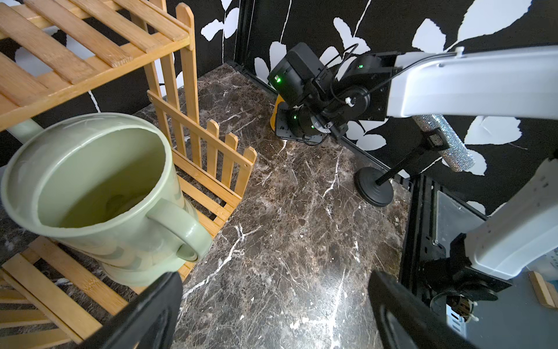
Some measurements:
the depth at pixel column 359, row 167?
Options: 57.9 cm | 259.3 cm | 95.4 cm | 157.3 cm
57.9 cm
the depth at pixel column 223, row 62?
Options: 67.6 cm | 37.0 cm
67.6 cm
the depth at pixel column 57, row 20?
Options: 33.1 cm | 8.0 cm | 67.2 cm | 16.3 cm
16.3 cm
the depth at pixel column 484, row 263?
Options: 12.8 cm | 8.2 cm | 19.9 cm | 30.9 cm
30.9 cm
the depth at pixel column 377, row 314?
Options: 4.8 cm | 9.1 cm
9.1 cm
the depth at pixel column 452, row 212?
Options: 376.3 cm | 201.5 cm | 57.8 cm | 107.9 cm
57.8 cm
